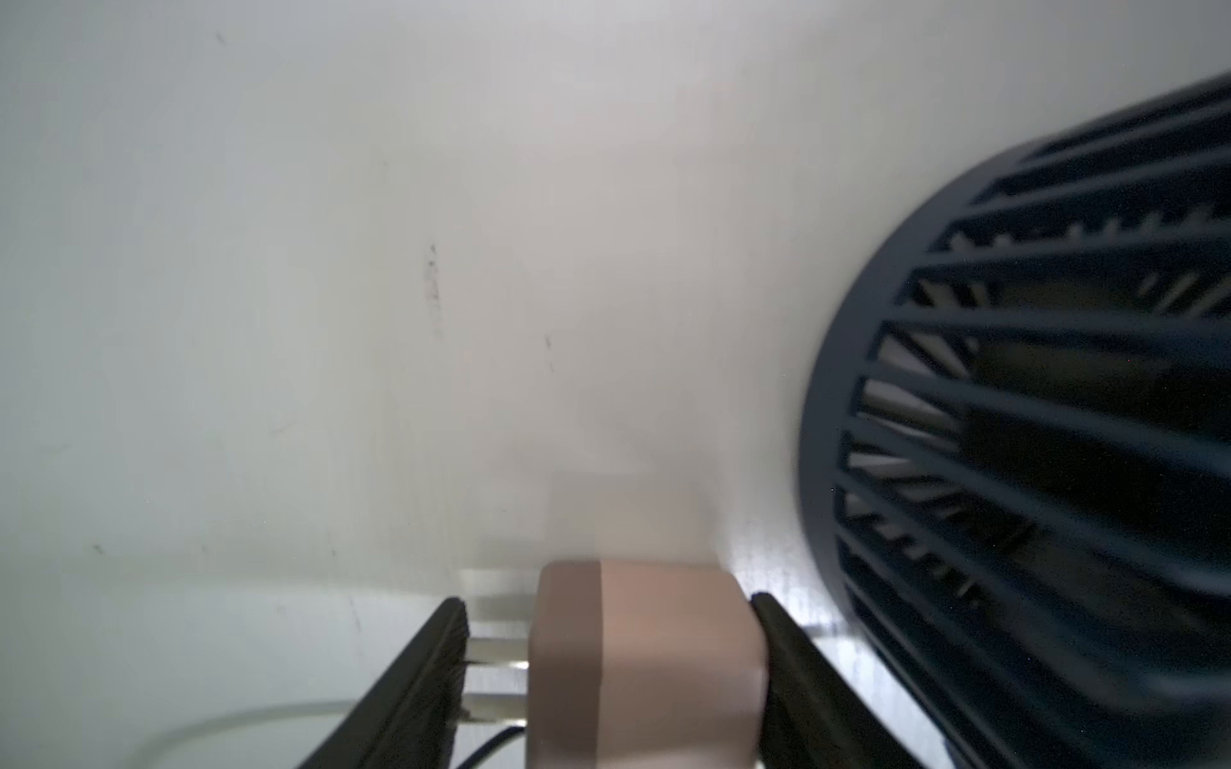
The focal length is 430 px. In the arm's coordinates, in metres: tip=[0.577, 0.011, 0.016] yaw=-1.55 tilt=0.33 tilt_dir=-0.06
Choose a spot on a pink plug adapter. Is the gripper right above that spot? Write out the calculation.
Pink plug adapter: at (665, 664)
Where the gripper would land: (608, 619)
Error right in the picture ≈ 0.009 m
Error up in the picture ≈ 0.008 m (as if seen from straight overhead; perspective puts the point's pixel below the landing spot)
Picture right, in the arm's axes = (cos(yaw), sin(yaw)) = (cos(-1.55), sin(-1.55)) = (0.021, -1.000)
Picture up, in the arm's axes = (-sin(yaw), cos(yaw)) = (1.000, 0.021)
Move = error right × picture right + error up × picture up = 0.009 × (0.021, -1.000) + 0.008 × (1.000, 0.021) = (0.008, -0.009) m
Target = tip + move = (0.577, 0.011) + (0.008, -0.009) = (0.585, 0.002) m
Length of the move = √(0.008² + (-0.009)²) = 0.012 m
Lined up (within 0.02 m)? 0.012 < 0.02, so yes
